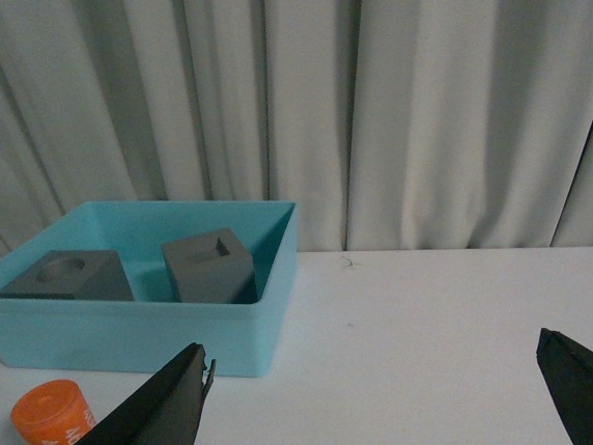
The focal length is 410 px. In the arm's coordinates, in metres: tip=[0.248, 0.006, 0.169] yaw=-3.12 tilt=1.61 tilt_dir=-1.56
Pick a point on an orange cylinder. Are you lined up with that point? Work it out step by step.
Orange cylinder: pixel (50, 417)
Spot straight below the gripper: below the image
Error right in the image ~ -0.216 m
Error up in the image ~ 0.135 m
Image right, in the arm's axes = (cos(yaw), sin(yaw)) = (cos(-3.12), sin(-3.12)) = (-1.000, -0.022)
Image up, in the arm's axes = (-sin(yaw), cos(yaw)) = (0.022, -1.000)
Move = error right * image right + error up * image up = -0.216 * (-1.000, -0.022) + 0.135 * (0.022, -1.000) = (0.219, -0.130) m
Goal = tip + move = (0.248, 0.006) + (0.219, -0.130) = (0.467, -0.124) m
Distance to move = sqrt(0.219**2 + (-0.130)**2) = 0.255 m
Lined up (within 0.02 m)? 0.255 >= 0.02, so no
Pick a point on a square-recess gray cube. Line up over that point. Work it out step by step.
Square-recess gray cube: pixel (209, 265)
Spot straight below the gripper: below the image
Error right in the image ~ -0.142 m
Error up in the image ~ 0.339 m
Image right, in the arm's axes = (cos(yaw), sin(yaw)) = (cos(-3.12), sin(-3.12)) = (-1.000, -0.022)
Image up, in the arm's axes = (-sin(yaw), cos(yaw)) = (0.022, -1.000)
Move = error right * image right + error up * image up = -0.142 * (-1.000, -0.022) + 0.339 * (0.022, -1.000) = (0.149, -0.336) m
Goal = tip + move = (0.248, 0.006) + (0.149, -0.336) = (0.397, -0.330) m
Distance to move = sqrt(0.149**2 + (-0.336)**2) = 0.368 m
Already lined up (within 0.02 m)? 0.368 >= 0.02, so no
